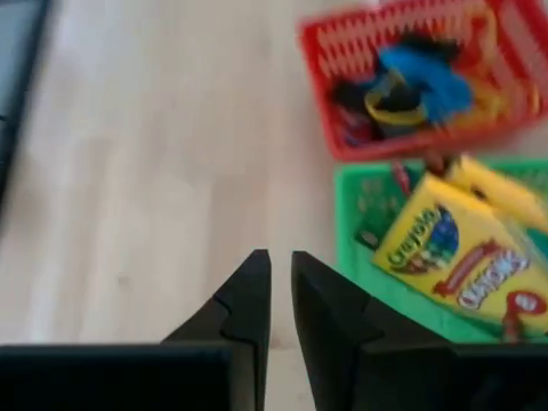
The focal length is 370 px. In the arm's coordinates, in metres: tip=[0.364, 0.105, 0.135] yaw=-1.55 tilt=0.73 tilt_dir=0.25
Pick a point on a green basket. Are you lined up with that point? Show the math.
Green basket: pixel (354, 217)
Going straight down, the gripper lands at: (310, 308)
Gap right in the image ≈ 0.032 m
Gap up in the image ≈ 0.054 m
Image right, in the arm's axes = (cos(yaw), sin(yaw)) = (cos(-1.55), sin(-1.55)) = (0.021, -1.000)
Image up, in the arm's axes = (-sin(yaw), cos(yaw)) = (1.000, 0.021)
Move = gap right × image right + gap up × image up = 0.032 × (0.021, -1.000) + 0.054 × (1.000, 0.021) = (0.055, -0.031) m
New position = tip + move = (0.364, 0.105) + (0.055, -0.031) = (0.419, 0.074) m
Length of the move = √(0.055² + (-0.031)²) = 0.063 m
Lined up (within 0.02 m)? 0.063 ≥ 0.02, so no
